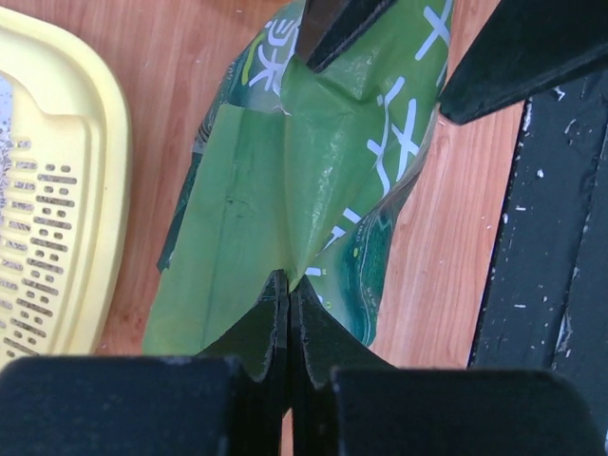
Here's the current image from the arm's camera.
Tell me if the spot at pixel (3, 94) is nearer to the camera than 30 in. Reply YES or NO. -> YES.
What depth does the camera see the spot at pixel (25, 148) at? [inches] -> 9.3 in.
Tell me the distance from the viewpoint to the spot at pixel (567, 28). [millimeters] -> 113 mm.
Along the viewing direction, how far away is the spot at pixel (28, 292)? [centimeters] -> 23.6 cm.
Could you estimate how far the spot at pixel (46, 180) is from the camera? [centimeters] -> 23.2 cm.
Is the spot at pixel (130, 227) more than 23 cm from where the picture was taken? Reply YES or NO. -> YES.
